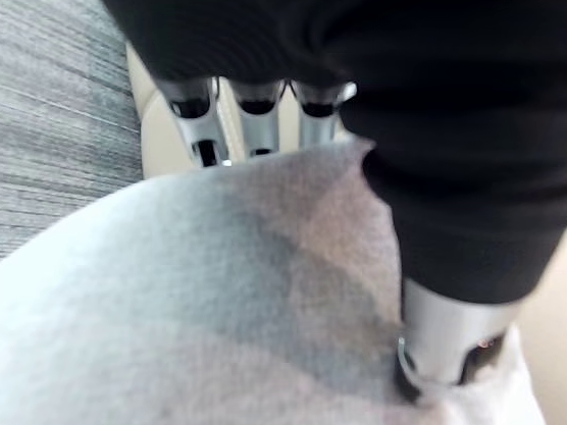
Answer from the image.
Tell me how far into the scene the surface at <194, 44> sits, measured from the camera.
[A] 3.9 centimeters
[B] 2.2 centimeters
[C] 6.9 centimeters
[C] 6.9 centimeters

How far does the surface at <301, 70> lie from the point of view of this shot?
[A] 3.5 centimeters
[B] 7.4 centimeters
[C] 32.1 centimeters
[D] 15.4 centimeters
[B] 7.4 centimeters

Depth reading at the surface at <305, 31>?
[A] 2.8 centimeters
[B] 5.4 centimeters
[B] 5.4 centimeters

